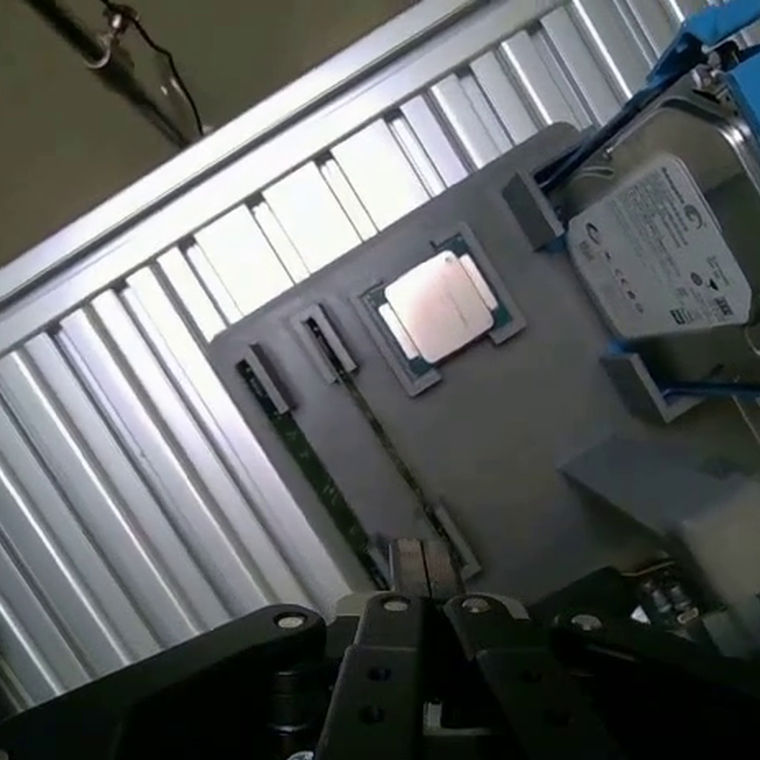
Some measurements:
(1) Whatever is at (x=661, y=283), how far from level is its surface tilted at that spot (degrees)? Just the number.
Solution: 87
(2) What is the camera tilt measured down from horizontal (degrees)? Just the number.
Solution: 89
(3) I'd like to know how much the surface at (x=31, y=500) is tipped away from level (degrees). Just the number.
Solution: 0
